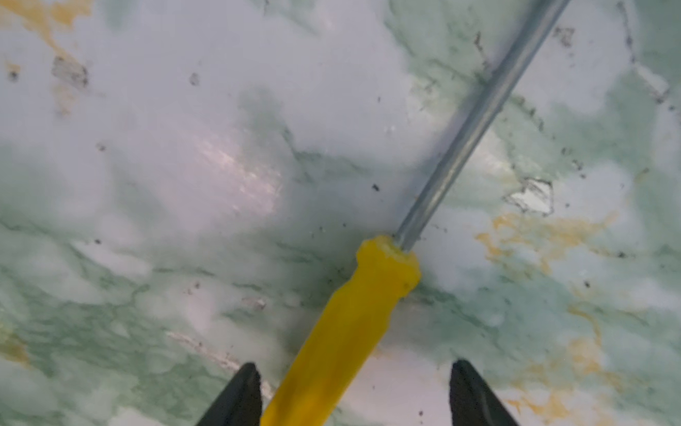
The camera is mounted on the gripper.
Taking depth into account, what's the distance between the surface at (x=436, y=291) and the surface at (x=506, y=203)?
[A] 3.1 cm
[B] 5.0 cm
[A] 3.1 cm
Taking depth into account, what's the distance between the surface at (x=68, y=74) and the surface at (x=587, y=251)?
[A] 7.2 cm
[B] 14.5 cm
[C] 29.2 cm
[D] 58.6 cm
[B] 14.5 cm
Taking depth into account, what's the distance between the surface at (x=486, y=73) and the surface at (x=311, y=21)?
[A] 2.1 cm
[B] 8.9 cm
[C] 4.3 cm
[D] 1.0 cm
[C] 4.3 cm
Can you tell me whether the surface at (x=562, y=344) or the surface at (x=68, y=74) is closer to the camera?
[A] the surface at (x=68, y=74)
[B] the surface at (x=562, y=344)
[A] the surface at (x=68, y=74)
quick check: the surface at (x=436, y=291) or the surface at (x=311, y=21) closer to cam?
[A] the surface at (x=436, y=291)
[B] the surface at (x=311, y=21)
[B] the surface at (x=311, y=21)
